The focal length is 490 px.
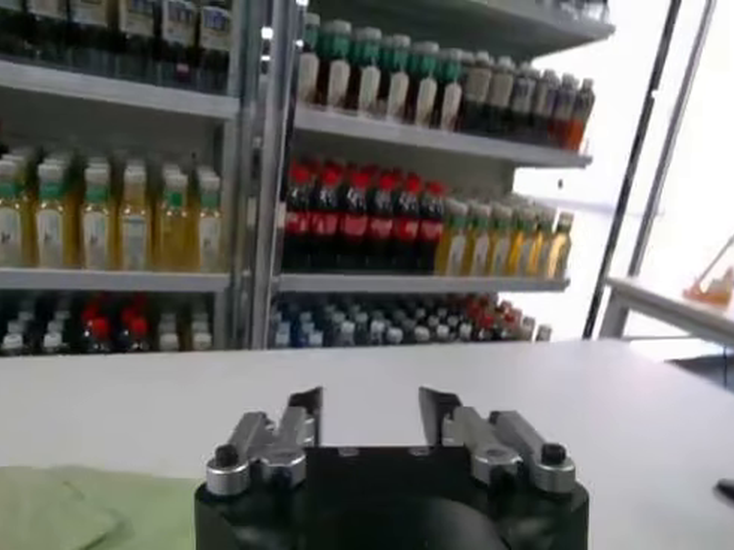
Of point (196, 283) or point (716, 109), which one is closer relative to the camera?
point (196, 283)

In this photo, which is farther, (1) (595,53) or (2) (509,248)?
(1) (595,53)

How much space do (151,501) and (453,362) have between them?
0.390m

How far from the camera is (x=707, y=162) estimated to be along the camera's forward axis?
97.13 inches

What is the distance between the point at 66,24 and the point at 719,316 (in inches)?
55.30

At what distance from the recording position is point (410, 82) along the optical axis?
45.73 inches

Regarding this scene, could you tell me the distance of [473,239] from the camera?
4.258 feet

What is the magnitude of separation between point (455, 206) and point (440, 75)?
0.318 metres

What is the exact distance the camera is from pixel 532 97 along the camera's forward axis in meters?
1.300

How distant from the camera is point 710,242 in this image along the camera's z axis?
2.666 metres

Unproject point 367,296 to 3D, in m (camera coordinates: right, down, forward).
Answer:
(-0.002, 0.065, 1.468)

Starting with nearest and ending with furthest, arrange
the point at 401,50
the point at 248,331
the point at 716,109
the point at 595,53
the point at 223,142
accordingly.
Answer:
the point at 248,331 → the point at 401,50 → the point at 223,142 → the point at 595,53 → the point at 716,109

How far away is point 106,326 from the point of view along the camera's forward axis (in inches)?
38.87

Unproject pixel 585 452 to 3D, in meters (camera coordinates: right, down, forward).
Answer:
(0.206, 0.167, 0.471)

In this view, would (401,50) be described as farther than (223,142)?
No

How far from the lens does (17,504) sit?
290 millimetres

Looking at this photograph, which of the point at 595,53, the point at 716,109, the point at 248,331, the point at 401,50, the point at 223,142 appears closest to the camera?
the point at 248,331

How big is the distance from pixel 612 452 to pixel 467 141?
87.7 centimetres

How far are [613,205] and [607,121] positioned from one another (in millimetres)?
398

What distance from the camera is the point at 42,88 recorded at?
0.833m

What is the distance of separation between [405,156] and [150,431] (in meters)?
1.269

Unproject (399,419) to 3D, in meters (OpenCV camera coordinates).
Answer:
(0.031, 0.137, 0.468)

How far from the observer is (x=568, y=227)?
4.681ft
